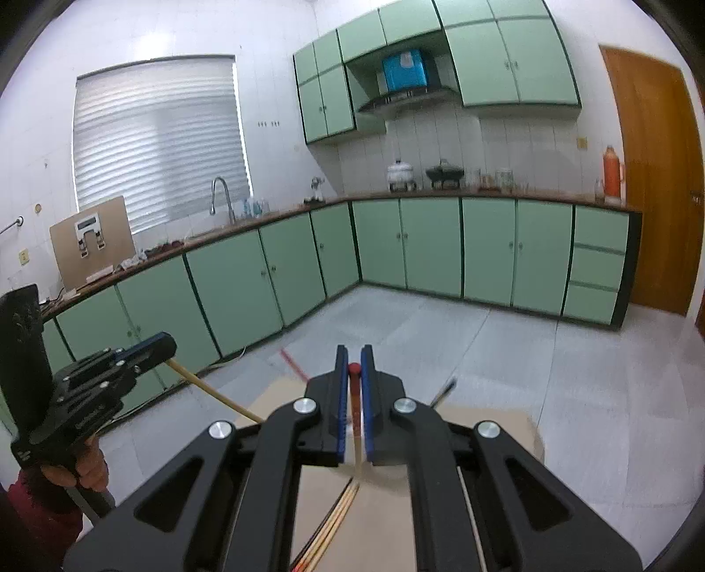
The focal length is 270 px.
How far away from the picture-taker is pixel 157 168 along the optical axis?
140.2 centimetres

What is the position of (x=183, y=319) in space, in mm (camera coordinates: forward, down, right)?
(1297, 174, -956)

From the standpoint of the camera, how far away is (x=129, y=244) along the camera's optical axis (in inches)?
44.63

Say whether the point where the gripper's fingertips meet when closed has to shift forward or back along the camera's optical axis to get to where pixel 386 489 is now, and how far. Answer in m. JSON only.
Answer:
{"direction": "forward", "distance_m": 0.202}

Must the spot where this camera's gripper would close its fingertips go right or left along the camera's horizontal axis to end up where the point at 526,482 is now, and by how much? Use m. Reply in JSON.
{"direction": "right", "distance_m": 0.043}

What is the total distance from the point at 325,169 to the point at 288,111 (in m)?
0.713

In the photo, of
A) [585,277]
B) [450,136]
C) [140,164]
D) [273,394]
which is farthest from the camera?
[450,136]

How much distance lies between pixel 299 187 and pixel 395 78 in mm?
1316

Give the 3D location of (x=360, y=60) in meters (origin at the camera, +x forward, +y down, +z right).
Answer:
(1.620, -1.853, 0.055)

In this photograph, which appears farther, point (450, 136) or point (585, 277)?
point (450, 136)

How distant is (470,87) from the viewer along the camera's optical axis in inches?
47.99

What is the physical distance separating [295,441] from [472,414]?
0.481 m

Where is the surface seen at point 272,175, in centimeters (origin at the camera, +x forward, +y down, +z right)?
(213.7, -98.0, -70.7)

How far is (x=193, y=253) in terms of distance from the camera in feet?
4.225

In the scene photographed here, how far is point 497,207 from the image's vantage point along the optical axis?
1.397 metres

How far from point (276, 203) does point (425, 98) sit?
150.1 cm

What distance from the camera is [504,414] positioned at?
41.1 cm

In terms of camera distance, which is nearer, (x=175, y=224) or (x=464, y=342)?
(x=464, y=342)

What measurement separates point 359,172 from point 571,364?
96.82 inches

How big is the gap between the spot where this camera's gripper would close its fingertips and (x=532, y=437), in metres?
0.447

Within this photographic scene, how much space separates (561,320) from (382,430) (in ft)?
6.070

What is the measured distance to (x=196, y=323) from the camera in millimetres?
1363

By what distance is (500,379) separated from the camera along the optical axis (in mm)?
1097

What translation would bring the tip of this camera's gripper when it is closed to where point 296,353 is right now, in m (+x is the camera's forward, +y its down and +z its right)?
(1.446, 0.360, -0.348)

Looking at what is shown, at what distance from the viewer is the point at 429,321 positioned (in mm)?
1700

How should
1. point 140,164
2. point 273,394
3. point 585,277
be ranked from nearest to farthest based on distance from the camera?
1. point 273,394
2. point 585,277
3. point 140,164

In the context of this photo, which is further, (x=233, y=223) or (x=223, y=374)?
(x=233, y=223)
